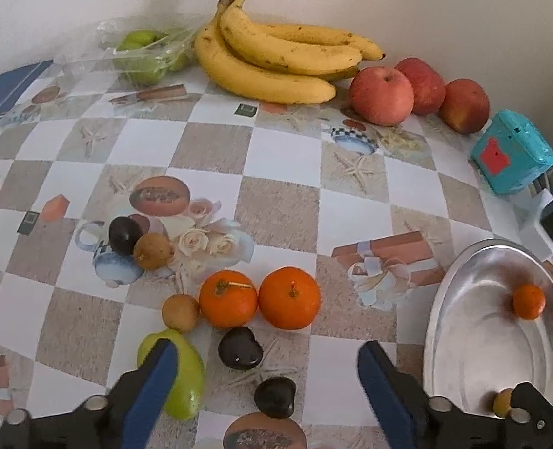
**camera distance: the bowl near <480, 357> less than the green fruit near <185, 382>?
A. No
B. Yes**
A.

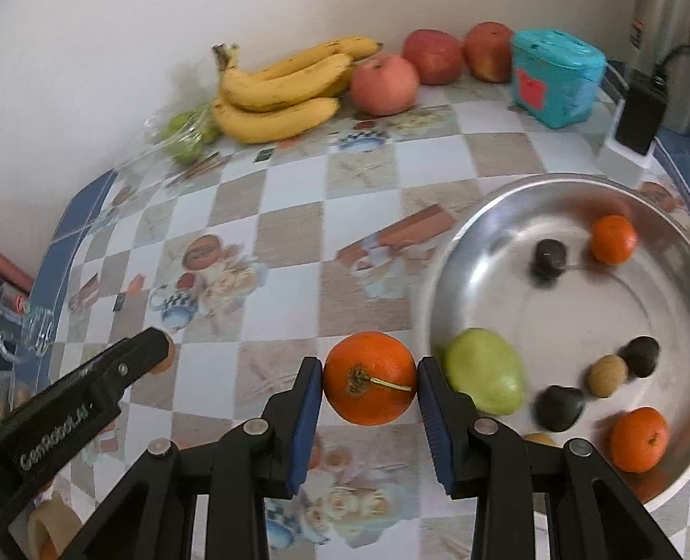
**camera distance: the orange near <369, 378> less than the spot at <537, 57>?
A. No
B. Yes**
B.

